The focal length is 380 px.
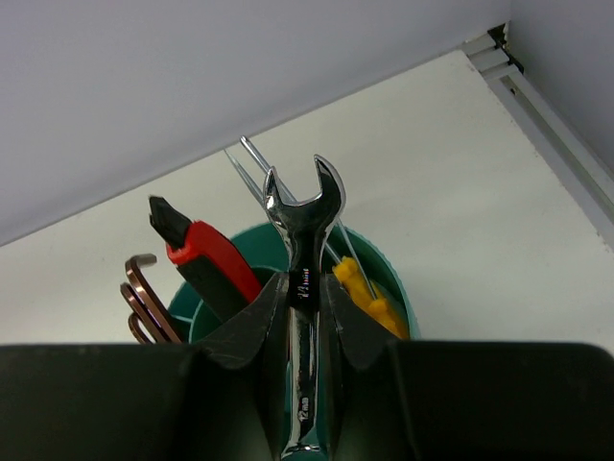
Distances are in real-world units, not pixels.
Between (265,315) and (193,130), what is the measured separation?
1.276 ft

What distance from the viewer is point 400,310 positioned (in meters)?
0.201

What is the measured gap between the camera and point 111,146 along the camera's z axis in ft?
1.449

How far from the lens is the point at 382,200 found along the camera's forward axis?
1.067 ft

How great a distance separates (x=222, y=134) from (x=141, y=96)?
0.317ft

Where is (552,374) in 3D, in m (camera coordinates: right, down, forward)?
(0.021, 0.012, 0.032)

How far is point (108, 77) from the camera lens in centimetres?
37.6

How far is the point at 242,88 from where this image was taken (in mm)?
410

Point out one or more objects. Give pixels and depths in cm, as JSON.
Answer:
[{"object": "silver wrench", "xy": [304, 241], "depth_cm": 13.6}]

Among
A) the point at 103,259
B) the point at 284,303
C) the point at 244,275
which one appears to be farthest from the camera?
the point at 103,259

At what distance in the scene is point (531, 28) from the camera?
0.354 meters

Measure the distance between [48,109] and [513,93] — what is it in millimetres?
471

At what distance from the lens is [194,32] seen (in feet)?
1.166

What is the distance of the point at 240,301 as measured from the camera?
16.6 cm

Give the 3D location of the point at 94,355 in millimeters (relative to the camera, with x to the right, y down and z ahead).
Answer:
(-19, 11, 34)

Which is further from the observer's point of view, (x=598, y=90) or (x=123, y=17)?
(x=123, y=17)

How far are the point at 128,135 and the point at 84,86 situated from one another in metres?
0.069

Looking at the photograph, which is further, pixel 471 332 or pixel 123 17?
pixel 123 17
